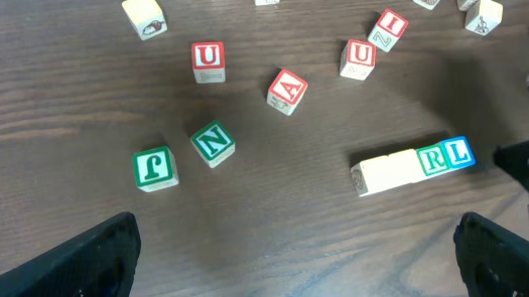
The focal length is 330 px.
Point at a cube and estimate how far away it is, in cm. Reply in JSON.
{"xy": [143, 10], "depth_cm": 32.3}
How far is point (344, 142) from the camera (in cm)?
34.0
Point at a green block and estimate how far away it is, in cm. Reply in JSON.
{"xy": [213, 140], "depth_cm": 28.9}
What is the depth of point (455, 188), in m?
0.343
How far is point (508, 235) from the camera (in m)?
0.078
